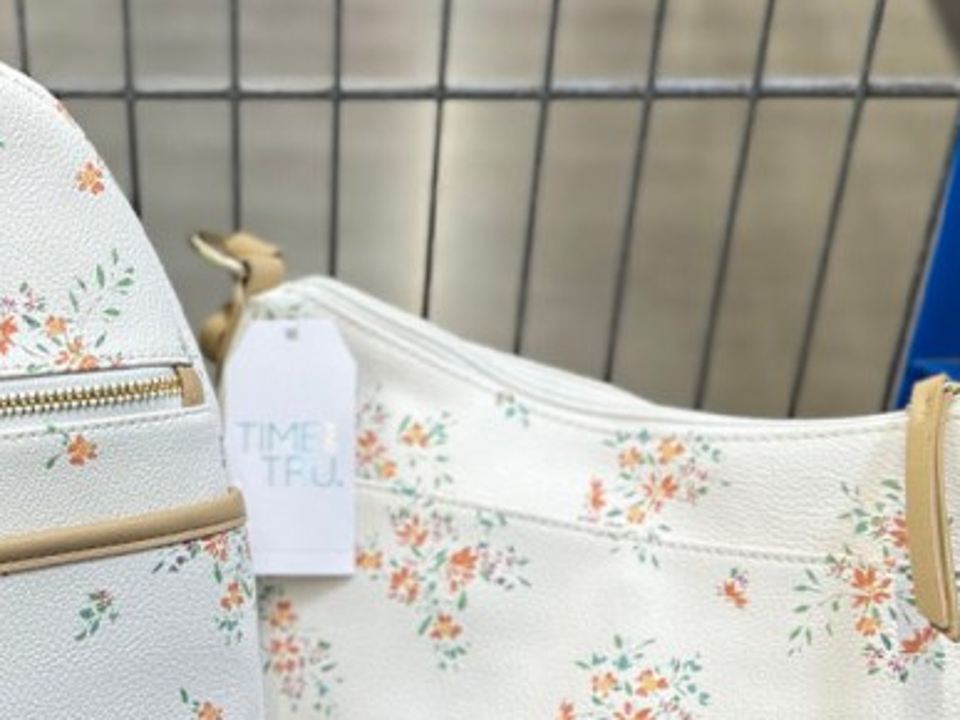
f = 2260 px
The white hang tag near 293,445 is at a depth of 67.4 centimeters.
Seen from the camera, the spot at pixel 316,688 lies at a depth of 68.3 centimeters.
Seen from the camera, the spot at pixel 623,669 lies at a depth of 64.4 centimeters.
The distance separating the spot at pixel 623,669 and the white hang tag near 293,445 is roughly 11.7 centimeters.
